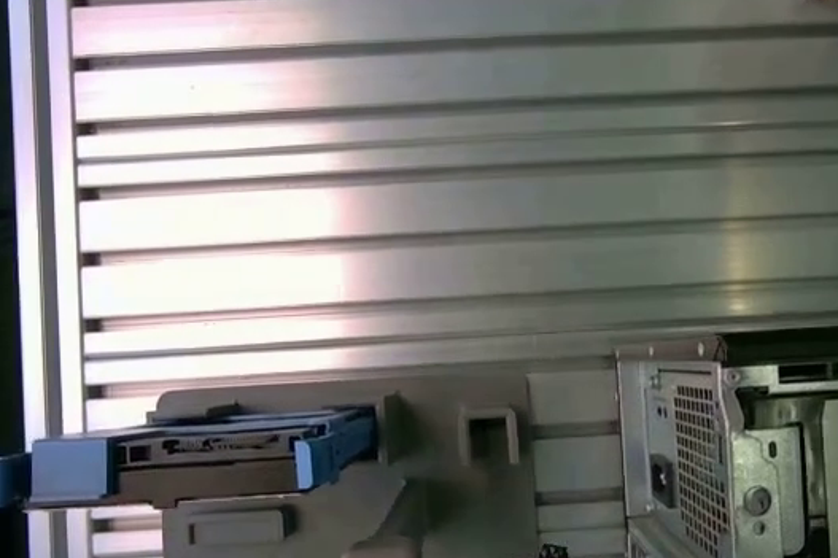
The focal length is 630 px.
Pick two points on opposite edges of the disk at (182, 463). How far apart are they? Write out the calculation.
Physical size ≈ 14.8 cm
Edge pixels: (27, 481), (376, 441)
Size in pixels = √((376 - 27)² + (481 - 441)²) = 351 px
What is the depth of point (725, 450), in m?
0.210
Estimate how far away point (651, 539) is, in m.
0.323
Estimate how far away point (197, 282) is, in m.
0.376
